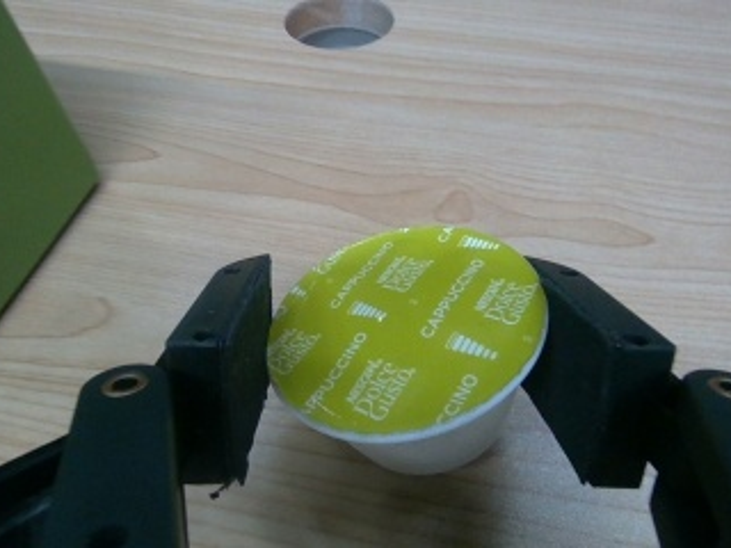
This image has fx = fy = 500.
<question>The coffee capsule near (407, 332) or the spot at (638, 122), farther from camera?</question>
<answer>That would be the spot at (638, 122).</answer>
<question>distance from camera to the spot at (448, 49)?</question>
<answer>The depth is 21.1 cm.</answer>
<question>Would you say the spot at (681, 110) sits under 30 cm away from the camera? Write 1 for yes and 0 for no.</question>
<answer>1</answer>
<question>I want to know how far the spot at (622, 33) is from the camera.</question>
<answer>21.7 cm from the camera.</answer>
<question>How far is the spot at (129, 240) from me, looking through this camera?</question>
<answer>Close to 15.0 cm.</answer>
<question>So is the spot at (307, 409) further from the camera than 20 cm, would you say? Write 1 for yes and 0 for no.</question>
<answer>0</answer>
